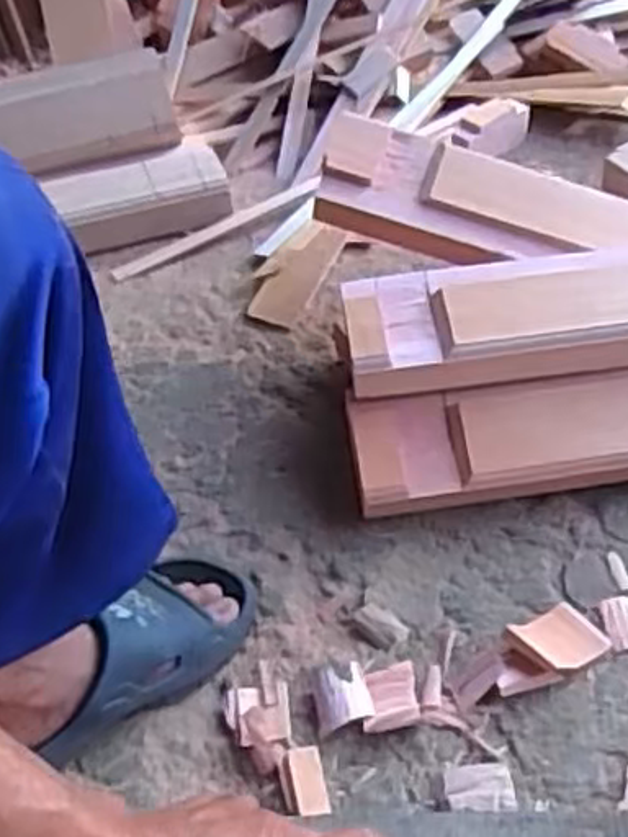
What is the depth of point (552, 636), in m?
0.818
